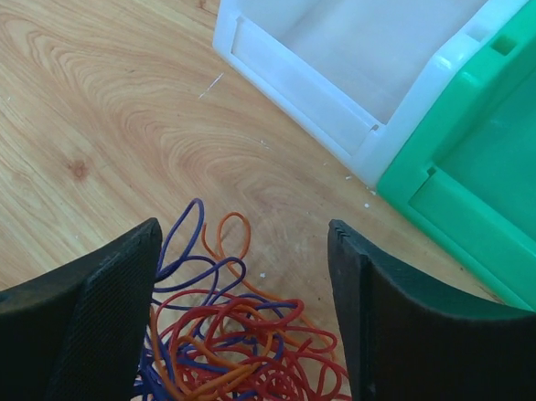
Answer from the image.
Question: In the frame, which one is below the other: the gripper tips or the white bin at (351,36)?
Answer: the gripper tips

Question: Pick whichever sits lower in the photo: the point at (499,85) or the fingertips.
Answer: the fingertips

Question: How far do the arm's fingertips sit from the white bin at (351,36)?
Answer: ~5.9 inches

